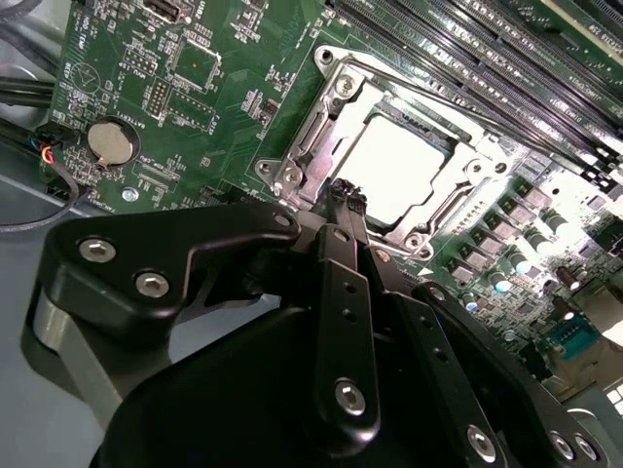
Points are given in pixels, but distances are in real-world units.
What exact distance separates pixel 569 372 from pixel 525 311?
0.147 ft

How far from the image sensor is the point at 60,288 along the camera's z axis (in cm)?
6.8

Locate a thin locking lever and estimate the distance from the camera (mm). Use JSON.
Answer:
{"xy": [428, 92], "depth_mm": 161}

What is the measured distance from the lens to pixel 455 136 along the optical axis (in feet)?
0.541

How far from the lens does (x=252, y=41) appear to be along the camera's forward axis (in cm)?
15.4

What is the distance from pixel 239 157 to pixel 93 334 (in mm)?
123

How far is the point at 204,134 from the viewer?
0.174 m

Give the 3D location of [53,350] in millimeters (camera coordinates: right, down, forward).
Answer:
(-51, 23, 76)

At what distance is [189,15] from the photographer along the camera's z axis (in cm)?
14.9

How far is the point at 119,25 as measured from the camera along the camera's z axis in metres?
0.152

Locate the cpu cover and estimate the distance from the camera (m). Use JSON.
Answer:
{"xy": [314, 145], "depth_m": 0.169}

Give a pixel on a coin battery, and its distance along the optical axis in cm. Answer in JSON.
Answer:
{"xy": [113, 143], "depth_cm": 17.2}

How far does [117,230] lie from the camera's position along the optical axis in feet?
0.261

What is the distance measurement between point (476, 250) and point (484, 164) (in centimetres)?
4.8

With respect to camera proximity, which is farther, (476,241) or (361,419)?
(476,241)

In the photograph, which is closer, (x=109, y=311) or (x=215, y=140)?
(x=109, y=311)

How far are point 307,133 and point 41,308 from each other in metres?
0.121

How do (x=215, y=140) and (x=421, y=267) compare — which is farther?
(x=421, y=267)

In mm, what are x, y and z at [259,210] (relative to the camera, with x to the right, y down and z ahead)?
(-15, -6, 112)

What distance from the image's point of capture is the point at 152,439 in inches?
2.07
